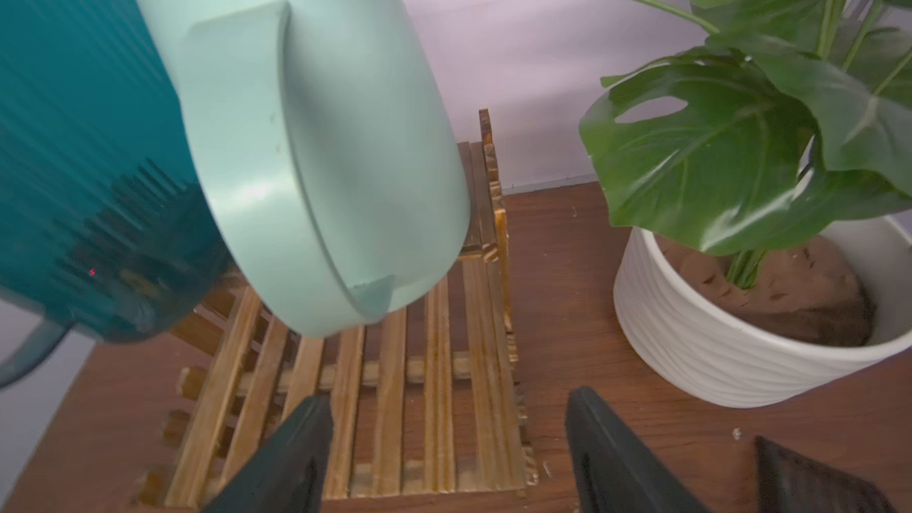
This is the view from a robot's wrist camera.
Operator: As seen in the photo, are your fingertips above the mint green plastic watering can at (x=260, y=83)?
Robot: No.
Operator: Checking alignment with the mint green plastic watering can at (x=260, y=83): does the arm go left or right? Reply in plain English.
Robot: To line up with the mint green plastic watering can at (x=260, y=83), the gripper must shift left.
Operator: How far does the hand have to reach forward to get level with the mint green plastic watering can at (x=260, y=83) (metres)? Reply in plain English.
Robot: The gripper's remaining advance to be level with the mint green plastic watering can at (x=260, y=83) is 0.036 m.
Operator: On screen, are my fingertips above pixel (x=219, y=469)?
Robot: Yes.
